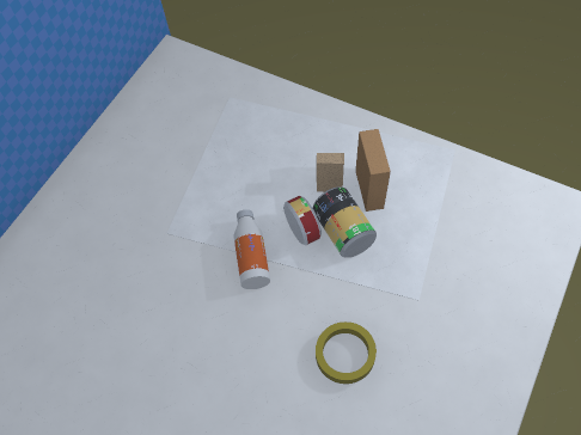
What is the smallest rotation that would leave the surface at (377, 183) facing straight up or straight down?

approx. 90 deg

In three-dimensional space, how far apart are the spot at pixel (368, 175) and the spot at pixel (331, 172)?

approx. 83 mm

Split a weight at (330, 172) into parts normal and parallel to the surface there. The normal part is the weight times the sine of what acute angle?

approx. 0 deg

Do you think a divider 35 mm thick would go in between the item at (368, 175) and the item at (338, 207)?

no

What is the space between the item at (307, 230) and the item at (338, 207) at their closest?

approx. 11 mm

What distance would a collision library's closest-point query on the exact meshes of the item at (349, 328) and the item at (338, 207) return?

approx. 121 mm

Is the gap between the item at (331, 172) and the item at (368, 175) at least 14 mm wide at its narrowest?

yes

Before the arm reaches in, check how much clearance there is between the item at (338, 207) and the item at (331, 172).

approx. 23 mm

